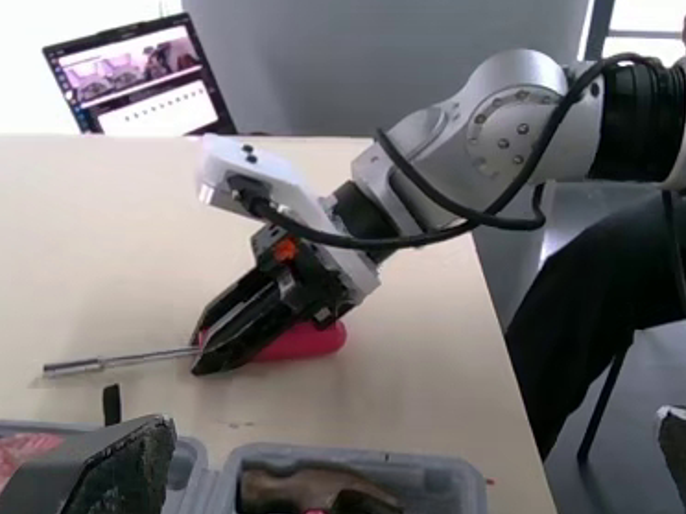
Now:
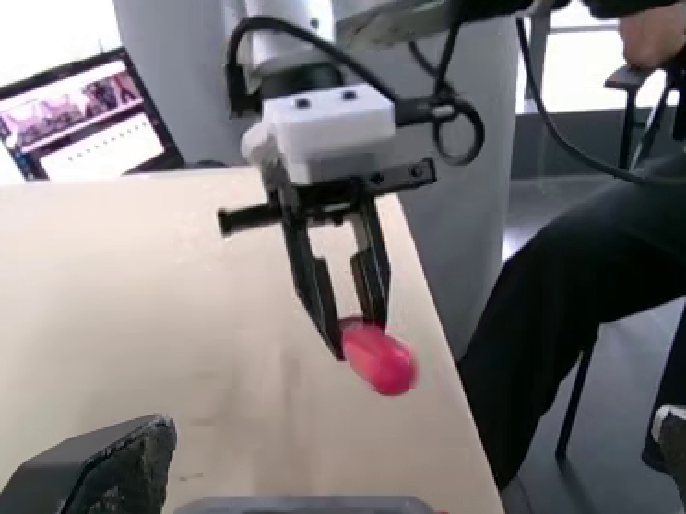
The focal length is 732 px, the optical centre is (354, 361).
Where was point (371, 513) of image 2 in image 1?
[421, 471]
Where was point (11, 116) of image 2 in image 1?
[74, 72]
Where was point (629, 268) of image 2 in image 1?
[673, 274]
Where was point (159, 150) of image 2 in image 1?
[213, 117]
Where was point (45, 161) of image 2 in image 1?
[102, 118]
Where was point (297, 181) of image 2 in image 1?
moved
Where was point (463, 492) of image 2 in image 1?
[509, 463]
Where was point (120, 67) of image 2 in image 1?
[182, 32]
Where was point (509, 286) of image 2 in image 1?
[550, 282]
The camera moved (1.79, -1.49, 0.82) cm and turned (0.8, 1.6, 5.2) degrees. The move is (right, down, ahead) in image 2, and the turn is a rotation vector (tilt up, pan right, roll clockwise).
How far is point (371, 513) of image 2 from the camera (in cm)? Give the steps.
Same point in image 1: (421, 471)
Lens distortion: small
Corrected for the turn = (421, 471) rotated by (-0.8, -1.6, -5.2) degrees = (411, 476)
Parallax in x = 411 - 371 = 40 px
Pixels from centre = 411 - 354 = 57 px
Depth = (focal length * move right - pixels from centre * move ahead) / parallax = (732 * 1.79 - 57 * 0.82) / 40 = (1310.28 - 46.74) / 40 = 1263.54 / 40 = 31.6 cm
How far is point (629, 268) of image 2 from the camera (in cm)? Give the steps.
Same point in image 1: (673, 274)
Lens distortion: small
Corrected for the turn = (673, 274) rotated by (-0.8, -1.6, -5.2) degrees = (640, 258)
Parallax in x = 640 - 629 = 11 px
Pixels from centre = 640 - 354 = 286 px
Depth = (focal length * move right - pixels from centre * move ahead) / parallax = (732 * 1.79 - 286 * 0.82) / 11 = (1310.28 - 234.52) / 11 = 1075.76 / 11 = 97.8 cm
